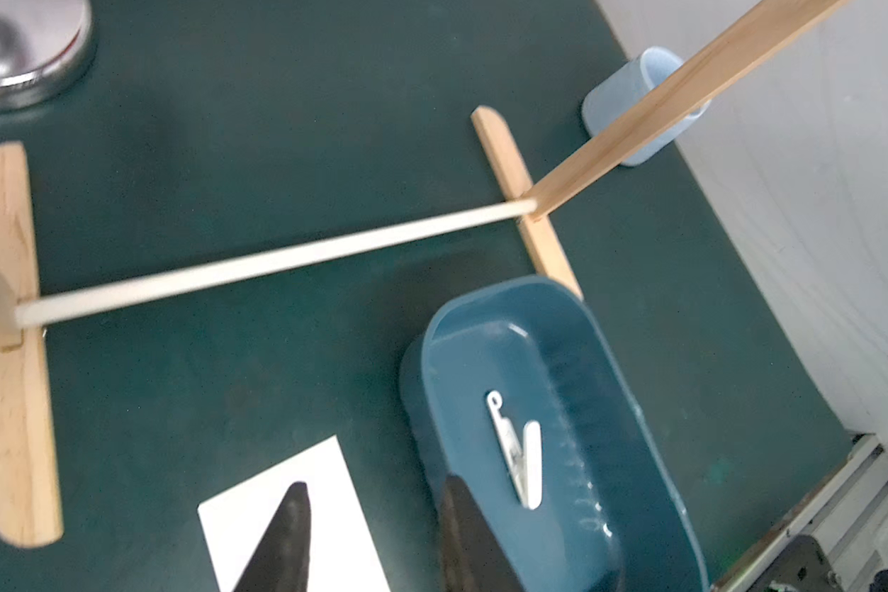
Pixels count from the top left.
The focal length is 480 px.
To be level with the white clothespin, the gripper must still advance 195 mm.
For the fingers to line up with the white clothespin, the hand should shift 112 mm to the right.
